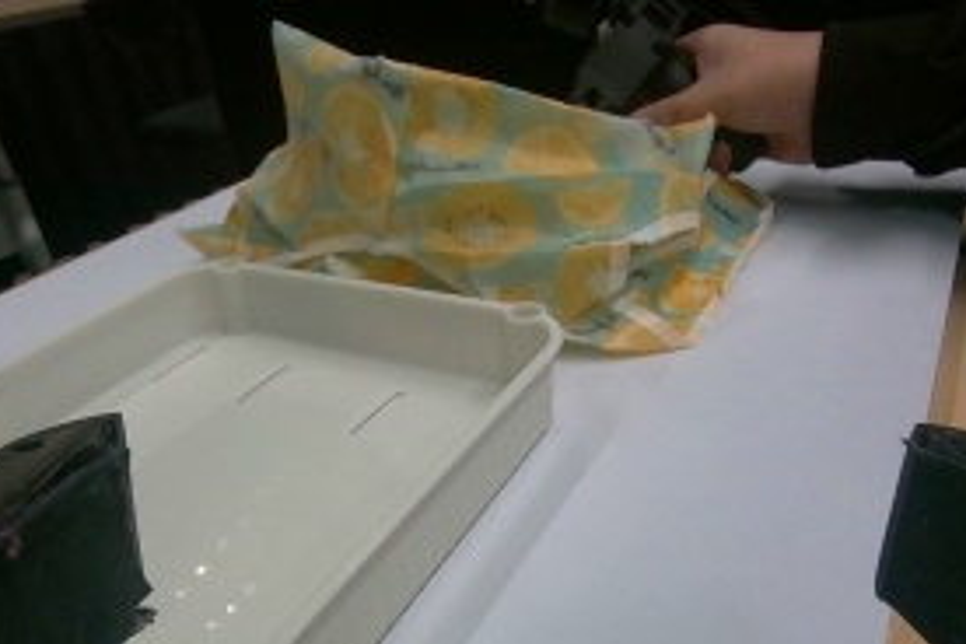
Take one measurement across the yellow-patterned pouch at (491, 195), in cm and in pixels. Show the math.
Real size ≈ 23.8 cm
Edges: (282, 147), (746, 254)
Size in pixels = √((746 − 282)² + (254 − 147)²) = 476 px
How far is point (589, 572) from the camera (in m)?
0.237
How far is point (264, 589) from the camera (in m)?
0.244
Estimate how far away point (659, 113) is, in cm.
42.1
